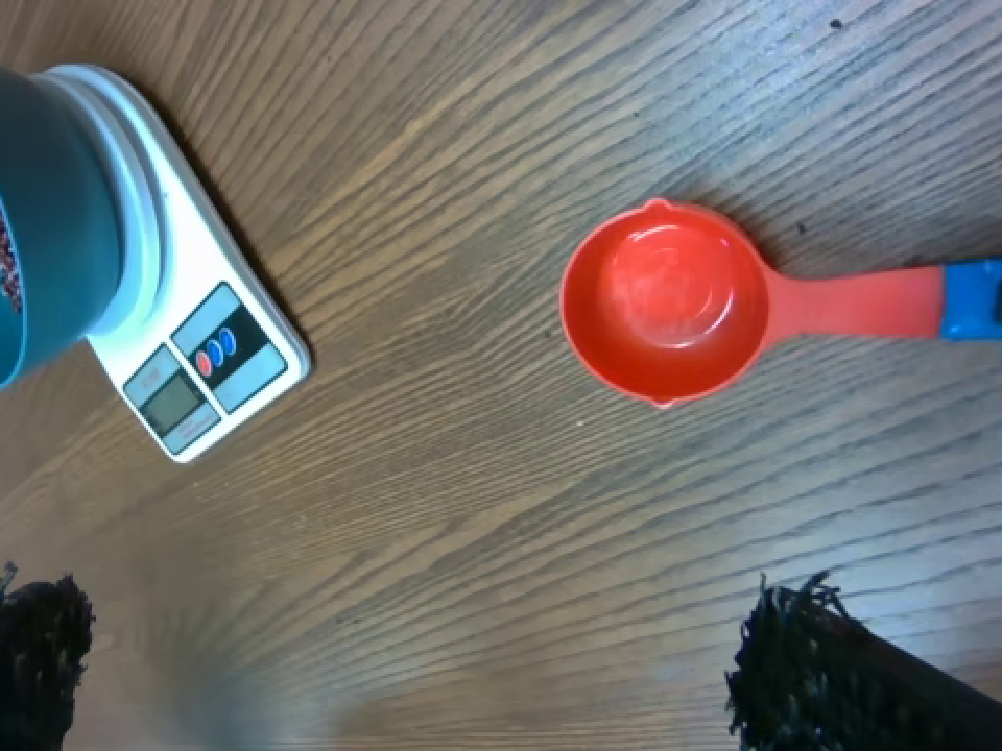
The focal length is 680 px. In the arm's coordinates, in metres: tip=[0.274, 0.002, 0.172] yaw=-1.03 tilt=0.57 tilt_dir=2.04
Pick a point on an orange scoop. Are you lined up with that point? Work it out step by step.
Orange scoop: at (681, 303)
Where the gripper would land: (697, 312)
Offset right in the image ≈ -0.006 m
Offset up in the image ≈ 0.002 m
Image right, in the arm's axes = (cos(yaw), sin(yaw)) = (cos(-1.03), sin(-1.03)) = (0.515, -0.857)
Image up, in the arm's axes = (-sin(yaw), cos(yaw)) = (0.857, 0.515)
Move = offset right * image right + offset up * image up = -0.006 * (0.515, -0.857) + 0.002 * (0.857, 0.515) = (-0.001, 0.006) m
Target = tip + move = (0.274, 0.002) + (-0.001, 0.006) = (0.273, 0.008) m
Distance to move = sqrt((-0.001)^2 + 0.006^2) = 0.006 m
Lined up (within 0.02 m)? 0.006 < 0.02, so yes
